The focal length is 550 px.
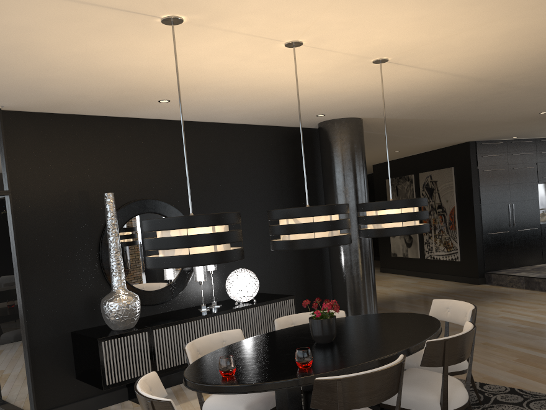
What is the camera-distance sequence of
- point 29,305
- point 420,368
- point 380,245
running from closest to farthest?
point 420,368, point 29,305, point 380,245

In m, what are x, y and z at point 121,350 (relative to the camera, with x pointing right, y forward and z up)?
(-1.28, 4.59, -1.23)

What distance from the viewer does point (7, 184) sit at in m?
4.65

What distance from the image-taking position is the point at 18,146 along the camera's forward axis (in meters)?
4.78

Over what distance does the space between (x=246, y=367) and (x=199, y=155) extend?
10.7 feet

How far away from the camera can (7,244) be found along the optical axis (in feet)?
15.2

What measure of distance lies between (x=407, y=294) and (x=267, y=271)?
4.47m

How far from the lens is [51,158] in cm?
495

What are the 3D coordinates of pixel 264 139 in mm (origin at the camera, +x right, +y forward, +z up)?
(-98, 6610, 774)

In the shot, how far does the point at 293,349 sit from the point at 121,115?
3064mm

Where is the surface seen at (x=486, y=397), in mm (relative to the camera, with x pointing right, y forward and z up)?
(1738, 4318, -1563)

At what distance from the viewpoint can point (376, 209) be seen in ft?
13.1

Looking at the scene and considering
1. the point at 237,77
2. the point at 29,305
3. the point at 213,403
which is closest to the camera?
the point at 213,403

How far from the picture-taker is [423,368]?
159 inches

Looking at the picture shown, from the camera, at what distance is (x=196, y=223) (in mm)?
2767

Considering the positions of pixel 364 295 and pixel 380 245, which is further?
pixel 380 245

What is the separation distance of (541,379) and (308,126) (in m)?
3.93

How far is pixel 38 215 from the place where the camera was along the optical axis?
4.83 meters

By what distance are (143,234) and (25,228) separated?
110 centimetres

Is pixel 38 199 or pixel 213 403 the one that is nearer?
pixel 213 403

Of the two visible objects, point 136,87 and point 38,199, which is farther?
point 38,199

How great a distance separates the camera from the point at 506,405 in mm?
4123

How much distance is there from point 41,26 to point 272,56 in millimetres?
1508
